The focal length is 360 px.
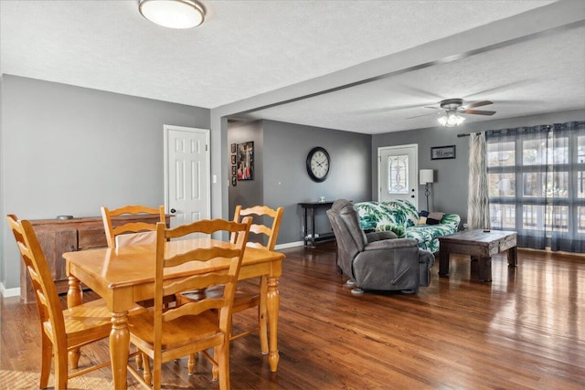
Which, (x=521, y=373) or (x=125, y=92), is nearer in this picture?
(x=521, y=373)

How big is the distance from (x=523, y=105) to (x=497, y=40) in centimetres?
370

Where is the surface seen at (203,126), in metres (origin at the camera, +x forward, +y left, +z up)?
(5.57, 1.38, 1.06)

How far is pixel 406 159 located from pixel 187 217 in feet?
17.1

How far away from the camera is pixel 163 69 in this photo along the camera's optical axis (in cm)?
379

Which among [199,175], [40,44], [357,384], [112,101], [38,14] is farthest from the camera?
[199,175]

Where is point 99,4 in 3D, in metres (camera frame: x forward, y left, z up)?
(2.43, 1.31, 1.29)

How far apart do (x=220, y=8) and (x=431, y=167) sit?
6.44 m

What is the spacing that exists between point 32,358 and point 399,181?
24.5 feet

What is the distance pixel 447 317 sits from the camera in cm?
327

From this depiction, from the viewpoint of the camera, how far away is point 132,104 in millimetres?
4805

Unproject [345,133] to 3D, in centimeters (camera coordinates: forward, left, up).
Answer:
(826, -123, 140)

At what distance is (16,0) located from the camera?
7.78 feet

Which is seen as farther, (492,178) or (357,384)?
(492,178)

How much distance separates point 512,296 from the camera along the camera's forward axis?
3.87 meters

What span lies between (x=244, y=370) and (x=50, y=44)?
10.2ft

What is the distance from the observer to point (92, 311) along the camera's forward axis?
6.82ft

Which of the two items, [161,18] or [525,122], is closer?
[161,18]

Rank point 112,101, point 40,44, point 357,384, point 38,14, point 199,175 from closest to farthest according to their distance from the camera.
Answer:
point 357,384, point 38,14, point 40,44, point 112,101, point 199,175

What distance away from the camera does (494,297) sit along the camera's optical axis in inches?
151

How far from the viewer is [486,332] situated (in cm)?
291

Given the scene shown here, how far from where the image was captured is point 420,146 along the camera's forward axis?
26.3 feet

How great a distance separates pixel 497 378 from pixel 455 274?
2801 mm
